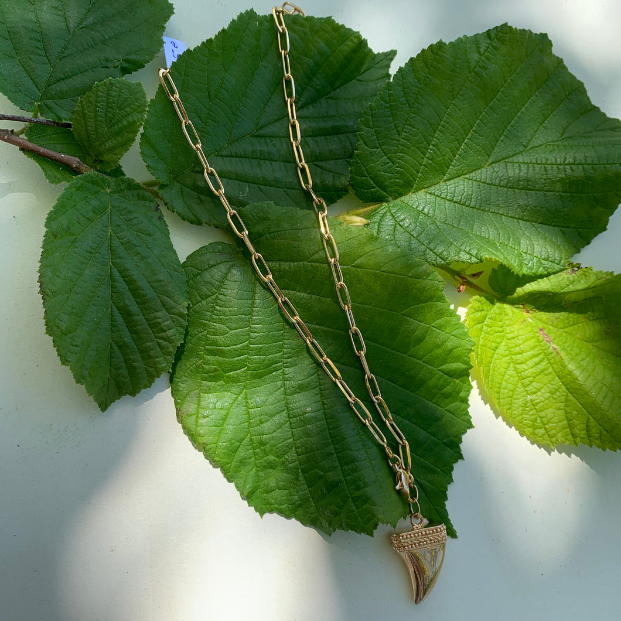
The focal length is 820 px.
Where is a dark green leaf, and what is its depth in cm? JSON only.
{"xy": [293, 393], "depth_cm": 31.9}
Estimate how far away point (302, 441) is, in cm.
31.6
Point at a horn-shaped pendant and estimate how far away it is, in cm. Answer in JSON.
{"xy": [422, 556], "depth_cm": 31.7}
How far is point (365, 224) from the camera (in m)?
0.33
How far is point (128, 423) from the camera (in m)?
0.32
